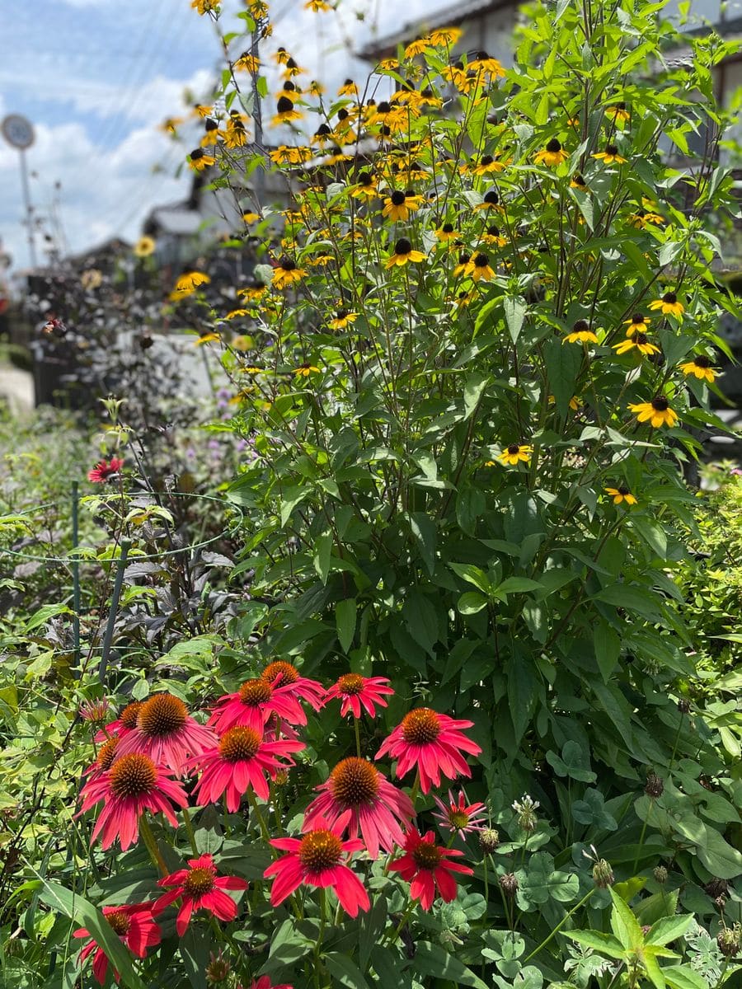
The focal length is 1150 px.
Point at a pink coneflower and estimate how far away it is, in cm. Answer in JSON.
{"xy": [241, 766], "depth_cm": 89.2}
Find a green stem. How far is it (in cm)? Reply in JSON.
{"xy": [560, 925], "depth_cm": 97.8}
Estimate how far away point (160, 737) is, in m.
0.93
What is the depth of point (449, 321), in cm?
127.6
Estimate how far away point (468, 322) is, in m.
1.26
